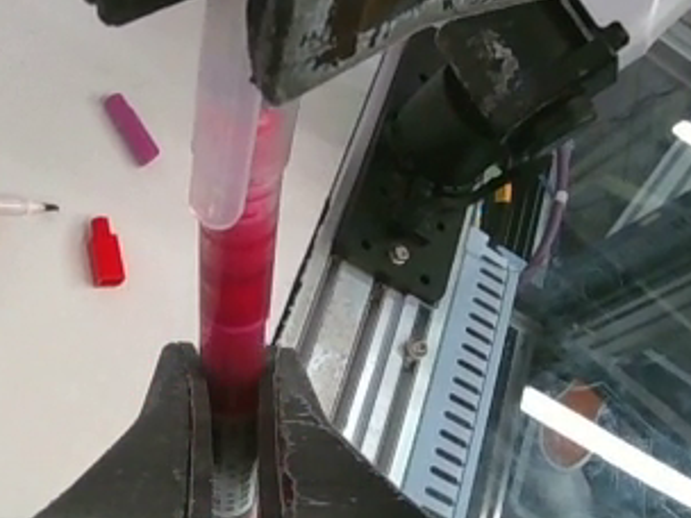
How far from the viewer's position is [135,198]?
0.45 m

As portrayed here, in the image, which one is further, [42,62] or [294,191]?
[294,191]

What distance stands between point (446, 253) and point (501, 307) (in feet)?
0.16

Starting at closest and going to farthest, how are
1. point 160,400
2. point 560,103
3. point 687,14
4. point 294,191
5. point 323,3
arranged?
point 323,3 < point 160,400 < point 560,103 < point 294,191 < point 687,14

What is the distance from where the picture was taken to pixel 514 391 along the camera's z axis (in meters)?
0.52

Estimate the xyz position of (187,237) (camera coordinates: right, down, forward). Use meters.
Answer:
(-0.083, -0.011, 0.456)

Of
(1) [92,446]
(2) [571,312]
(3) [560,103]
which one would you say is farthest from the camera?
(2) [571,312]

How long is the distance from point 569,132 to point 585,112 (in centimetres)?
1.3

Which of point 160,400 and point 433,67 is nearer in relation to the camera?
point 160,400

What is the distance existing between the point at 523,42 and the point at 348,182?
0.13 meters

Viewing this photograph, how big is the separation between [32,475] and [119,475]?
0.31 metres

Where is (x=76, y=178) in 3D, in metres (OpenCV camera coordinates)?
(-0.137, -0.041, 0.437)

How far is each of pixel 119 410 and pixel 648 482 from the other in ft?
1.06

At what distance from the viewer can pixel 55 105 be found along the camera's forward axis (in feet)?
1.47

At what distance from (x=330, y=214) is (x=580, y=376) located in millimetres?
183

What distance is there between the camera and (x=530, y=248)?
0.58 metres

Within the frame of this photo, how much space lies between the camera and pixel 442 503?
0.47 meters

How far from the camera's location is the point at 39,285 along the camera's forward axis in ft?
1.33

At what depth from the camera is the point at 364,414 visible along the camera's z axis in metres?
0.47

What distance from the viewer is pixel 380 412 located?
0.47 m

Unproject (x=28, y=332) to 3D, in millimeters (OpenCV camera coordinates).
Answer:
(-146, 34, 393)

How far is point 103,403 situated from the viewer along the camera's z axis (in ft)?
1.30

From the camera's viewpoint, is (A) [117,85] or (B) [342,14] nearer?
(B) [342,14]
